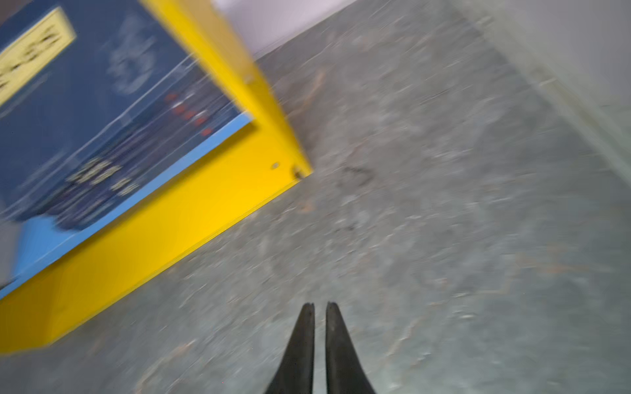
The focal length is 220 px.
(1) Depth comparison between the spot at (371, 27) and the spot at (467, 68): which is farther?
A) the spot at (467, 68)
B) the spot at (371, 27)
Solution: B
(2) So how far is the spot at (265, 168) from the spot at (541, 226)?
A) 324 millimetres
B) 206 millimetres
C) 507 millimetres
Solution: A
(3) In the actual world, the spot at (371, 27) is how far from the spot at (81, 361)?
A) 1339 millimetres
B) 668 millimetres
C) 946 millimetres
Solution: B
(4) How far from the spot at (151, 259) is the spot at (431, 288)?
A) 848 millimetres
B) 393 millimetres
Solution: B
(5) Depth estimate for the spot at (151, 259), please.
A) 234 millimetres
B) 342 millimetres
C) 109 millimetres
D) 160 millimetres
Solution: B
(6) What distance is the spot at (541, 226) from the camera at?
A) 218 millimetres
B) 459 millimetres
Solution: A
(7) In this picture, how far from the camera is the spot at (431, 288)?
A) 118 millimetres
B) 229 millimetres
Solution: B
